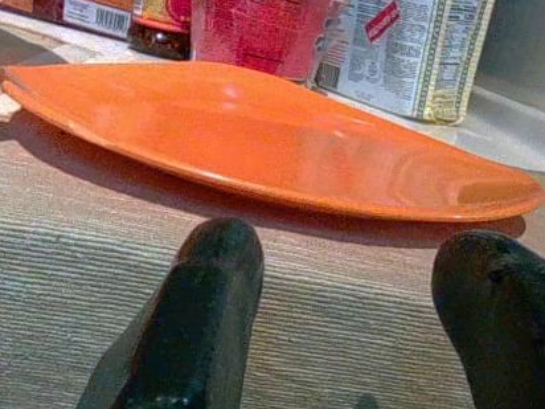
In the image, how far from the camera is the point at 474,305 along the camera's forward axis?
0.09m

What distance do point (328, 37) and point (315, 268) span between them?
33.4cm

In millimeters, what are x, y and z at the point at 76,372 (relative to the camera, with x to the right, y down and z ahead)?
(-54, 46, 150)

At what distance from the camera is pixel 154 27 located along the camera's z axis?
48.4 cm

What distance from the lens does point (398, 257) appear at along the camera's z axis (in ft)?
0.53

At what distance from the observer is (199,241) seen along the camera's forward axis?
9.1 cm

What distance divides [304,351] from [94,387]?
89 millimetres

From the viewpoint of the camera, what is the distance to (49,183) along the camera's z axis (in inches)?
6.32

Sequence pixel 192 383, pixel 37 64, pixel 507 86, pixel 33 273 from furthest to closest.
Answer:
pixel 507 86 → pixel 37 64 → pixel 33 273 → pixel 192 383

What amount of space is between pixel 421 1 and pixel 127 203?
36.7 cm

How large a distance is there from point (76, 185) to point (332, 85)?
1.339 ft

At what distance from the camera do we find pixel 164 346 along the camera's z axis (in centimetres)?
6.4

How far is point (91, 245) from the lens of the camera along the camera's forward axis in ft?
0.45

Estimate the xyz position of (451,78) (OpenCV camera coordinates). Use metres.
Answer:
(0.161, -0.113, 0.473)

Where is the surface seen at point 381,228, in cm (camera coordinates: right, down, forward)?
(3.7, 0.8, 18.1)

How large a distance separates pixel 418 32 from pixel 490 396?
1.370 ft

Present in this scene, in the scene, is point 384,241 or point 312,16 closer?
point 384,241

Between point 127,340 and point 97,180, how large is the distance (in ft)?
0.36

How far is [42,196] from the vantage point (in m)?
0.15

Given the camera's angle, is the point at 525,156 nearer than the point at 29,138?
No

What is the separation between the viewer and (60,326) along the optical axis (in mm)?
144

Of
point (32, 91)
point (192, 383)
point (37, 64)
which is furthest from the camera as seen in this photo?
point (37, 64)
